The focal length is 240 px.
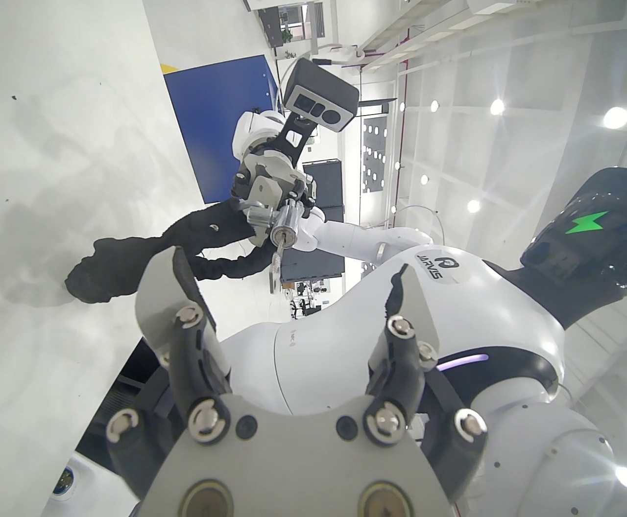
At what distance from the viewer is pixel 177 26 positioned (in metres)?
1.73

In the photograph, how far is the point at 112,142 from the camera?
33.4 centimetres

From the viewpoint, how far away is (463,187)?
468.4 cm

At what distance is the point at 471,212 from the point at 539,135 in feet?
5.41

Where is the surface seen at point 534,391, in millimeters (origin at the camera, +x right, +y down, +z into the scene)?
(282, 155, 258)

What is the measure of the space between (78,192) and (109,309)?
15.1 cm

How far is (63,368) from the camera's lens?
225 mm

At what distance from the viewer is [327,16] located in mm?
5045

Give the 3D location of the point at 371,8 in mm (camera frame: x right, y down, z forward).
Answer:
(1615, -5744, 4850)

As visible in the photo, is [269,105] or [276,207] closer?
[276,207]

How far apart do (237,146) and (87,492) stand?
736mm

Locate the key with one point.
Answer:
[276,272]

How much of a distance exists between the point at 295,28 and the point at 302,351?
24.229 ft

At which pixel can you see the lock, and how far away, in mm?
(283,231), 160 mm

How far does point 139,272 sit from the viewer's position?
0.760ft

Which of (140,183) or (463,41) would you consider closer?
(140,183)

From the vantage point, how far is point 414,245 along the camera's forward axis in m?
0.52

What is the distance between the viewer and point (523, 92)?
3.27 meters

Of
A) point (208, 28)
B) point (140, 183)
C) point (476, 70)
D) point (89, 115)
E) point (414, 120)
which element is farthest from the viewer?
point (414, 120)
